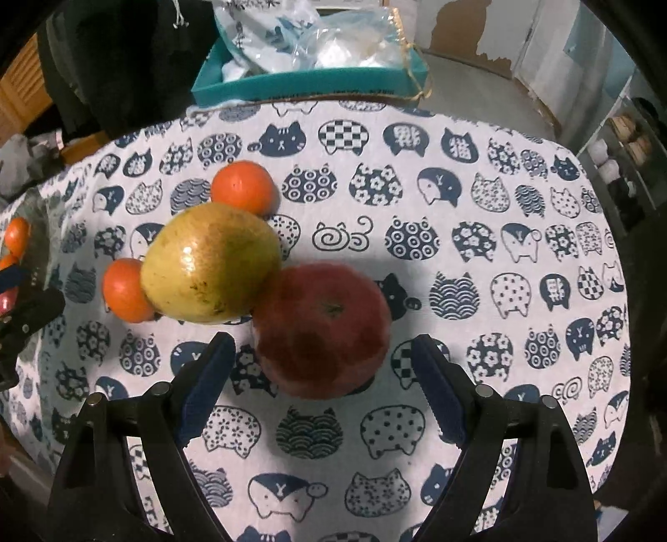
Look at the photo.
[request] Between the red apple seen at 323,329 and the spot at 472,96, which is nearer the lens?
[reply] The red apple seen at 323,329.
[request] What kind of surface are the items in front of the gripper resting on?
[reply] They are resting on a white surface covered with a dark blue and grey pattern of cartoon animals.
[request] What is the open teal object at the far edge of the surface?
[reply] A teal tray or box
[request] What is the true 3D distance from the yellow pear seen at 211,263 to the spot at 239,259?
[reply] 0.6 inches.
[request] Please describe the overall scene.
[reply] Several pieces of fruit, including a large yellow one, a large red one and smaller orange ones, are grouped on a patterned white surface. Two dark gripper fingers reach in from the bottom of the view, and a container holding plastic bags stands at the back. More small orange and red items are partly visible at the left edge.
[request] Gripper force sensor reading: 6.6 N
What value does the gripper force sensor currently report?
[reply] The gripper force sensor reports 6.6 N.
